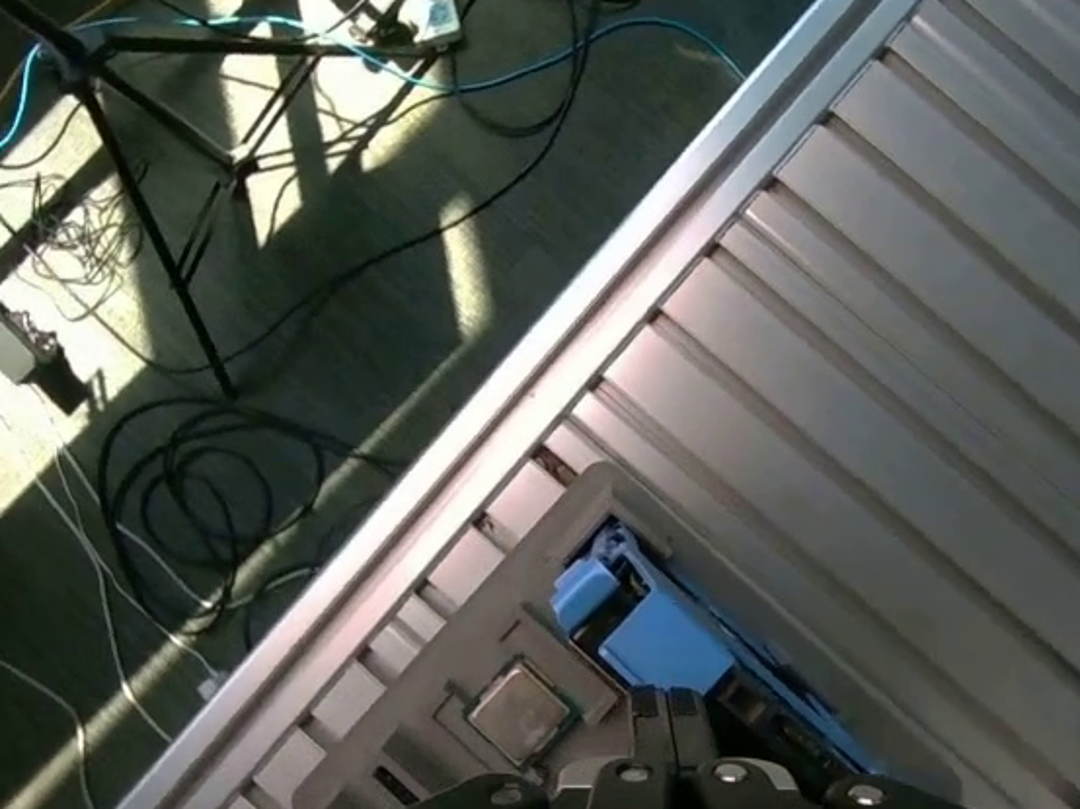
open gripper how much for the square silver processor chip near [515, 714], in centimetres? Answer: 3.5 centimetres
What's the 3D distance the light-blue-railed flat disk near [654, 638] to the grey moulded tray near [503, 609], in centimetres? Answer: 16.1 centimetres
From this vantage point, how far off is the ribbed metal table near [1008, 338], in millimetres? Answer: 346 millimetres
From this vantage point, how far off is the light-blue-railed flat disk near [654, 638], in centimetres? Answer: 18.4 centimetres
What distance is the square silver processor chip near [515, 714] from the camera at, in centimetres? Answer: 32.2 centimetres
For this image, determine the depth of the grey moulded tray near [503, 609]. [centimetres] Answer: 33.2 centimetres
